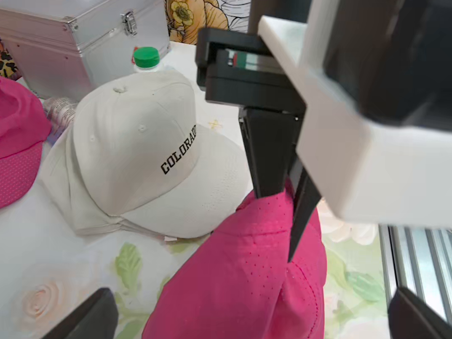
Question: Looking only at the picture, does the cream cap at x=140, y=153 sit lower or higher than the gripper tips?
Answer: Higher.

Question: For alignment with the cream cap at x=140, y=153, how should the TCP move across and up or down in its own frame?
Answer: Left 0.138 meters, down 0.075 meters.

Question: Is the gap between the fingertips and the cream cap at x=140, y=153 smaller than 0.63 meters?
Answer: Yes.

